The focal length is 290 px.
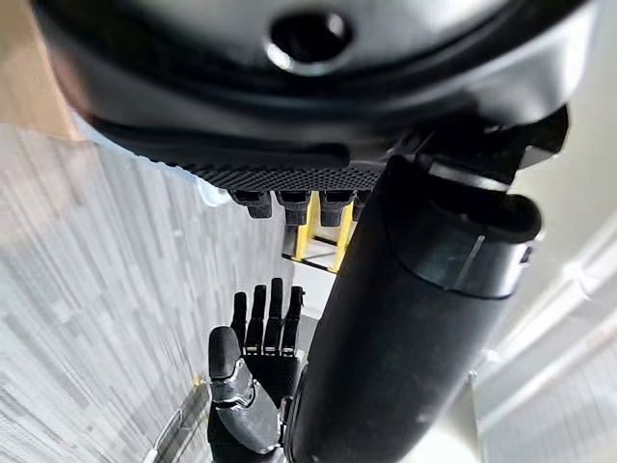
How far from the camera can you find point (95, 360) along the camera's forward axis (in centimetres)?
102.8

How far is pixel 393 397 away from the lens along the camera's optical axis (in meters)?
0.07

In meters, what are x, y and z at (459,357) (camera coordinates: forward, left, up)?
(0.067, -0.032, -0.026)

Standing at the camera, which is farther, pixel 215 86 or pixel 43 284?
pixel 43 284

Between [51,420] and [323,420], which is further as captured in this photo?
[51,420]

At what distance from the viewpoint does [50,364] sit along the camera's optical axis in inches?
33.87

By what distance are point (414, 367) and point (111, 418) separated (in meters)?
1.60

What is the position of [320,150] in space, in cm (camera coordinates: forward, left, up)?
(6.4, 0.0, 2.0)

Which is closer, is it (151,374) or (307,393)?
(307,393)

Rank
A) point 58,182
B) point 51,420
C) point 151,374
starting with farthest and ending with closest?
point 151,374, point 51,420, point 58,182

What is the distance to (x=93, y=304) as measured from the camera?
3.107 ft

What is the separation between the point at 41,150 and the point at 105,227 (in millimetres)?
282

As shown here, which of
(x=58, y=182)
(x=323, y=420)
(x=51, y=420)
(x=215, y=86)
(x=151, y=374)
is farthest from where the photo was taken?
(x=151, y=374)

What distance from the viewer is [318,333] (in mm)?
88

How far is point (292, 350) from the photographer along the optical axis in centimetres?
30.9

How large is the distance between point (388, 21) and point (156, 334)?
155.7 cm

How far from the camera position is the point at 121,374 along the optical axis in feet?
3.89

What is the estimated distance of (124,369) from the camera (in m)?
1.20

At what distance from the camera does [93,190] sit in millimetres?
823

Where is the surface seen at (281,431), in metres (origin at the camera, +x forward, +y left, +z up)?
(0.280, 0.039, -0.181)

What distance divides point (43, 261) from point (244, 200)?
36.77 inches

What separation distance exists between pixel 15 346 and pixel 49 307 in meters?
0.12

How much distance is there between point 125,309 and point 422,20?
1.32 meters
